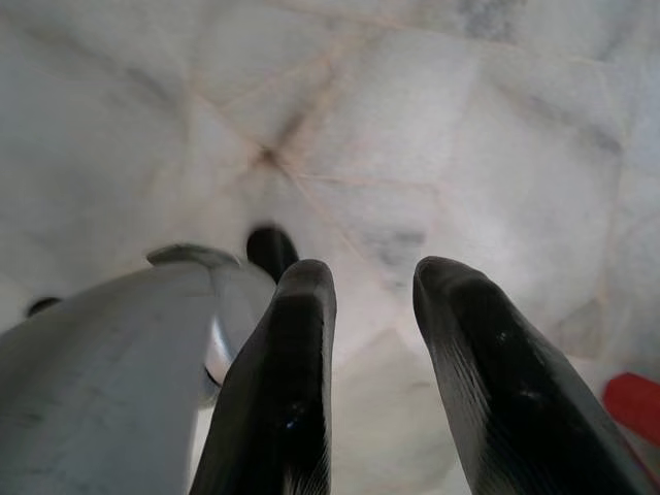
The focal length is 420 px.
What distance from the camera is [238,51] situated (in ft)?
2.014

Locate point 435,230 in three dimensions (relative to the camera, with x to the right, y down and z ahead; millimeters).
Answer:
(168, -23, 651)

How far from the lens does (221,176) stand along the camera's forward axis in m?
0.627

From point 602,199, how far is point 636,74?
0.654 ft

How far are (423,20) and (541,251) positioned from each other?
1.326ft

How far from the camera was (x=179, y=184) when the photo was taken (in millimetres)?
625

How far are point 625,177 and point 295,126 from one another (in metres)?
0.533

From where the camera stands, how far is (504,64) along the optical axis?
635 mm

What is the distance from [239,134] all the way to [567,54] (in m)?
0.521

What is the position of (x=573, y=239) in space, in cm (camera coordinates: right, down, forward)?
(39.6, -0.9, 66.7)

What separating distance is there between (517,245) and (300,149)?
374 millimetres

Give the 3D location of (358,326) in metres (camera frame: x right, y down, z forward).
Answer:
(0.047, 0.128, 0.655)

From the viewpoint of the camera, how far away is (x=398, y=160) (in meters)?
0.639

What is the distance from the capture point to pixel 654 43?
645 mm

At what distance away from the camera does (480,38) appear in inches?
24.80

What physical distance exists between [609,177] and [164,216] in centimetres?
70.2

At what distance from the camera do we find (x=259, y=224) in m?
0.635

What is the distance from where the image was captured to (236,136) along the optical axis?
2.046ft
